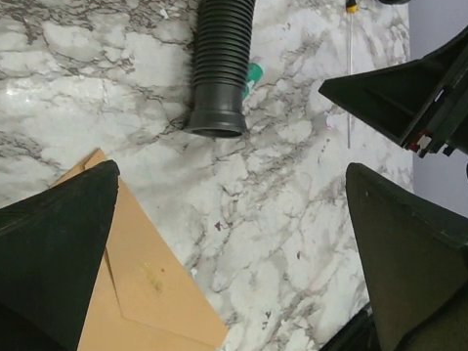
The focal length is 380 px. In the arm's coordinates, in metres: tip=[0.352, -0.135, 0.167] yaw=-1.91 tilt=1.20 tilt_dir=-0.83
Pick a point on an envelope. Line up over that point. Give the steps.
Envelope: pixel (148, 308)
Going straight down, the gripper lands at: (56, 165)
Offset right in the image ≈ 0.077 m
Offset up in the image ≈ -0.112 m
Image right, in the arm's axes = (cos(yaw), sin(yaw)) = (cos(-1.91), sin(-1.91)) = (-0.333, -0.943)
Image up, in the arm's axes = (-sin(yaw), cos(yaw)) = (0.943, -0.333)
Move = offset right * image right + offset up * image up = 0.077 * (-0.333, -0.943) + (-0.112) * (0.943, -0.333) = (-0.131, -0.035) m
New position = tip + move = (0.352, -0.135) + (-0.131, -0.035) = (0.221, -0.170) m
Length of the move = sqrt((-0.131)^2 + (-0.035)^2) = 0.136 m
Lined up before the move (within 0.02 m)? 0.136 >= 0.02, so no
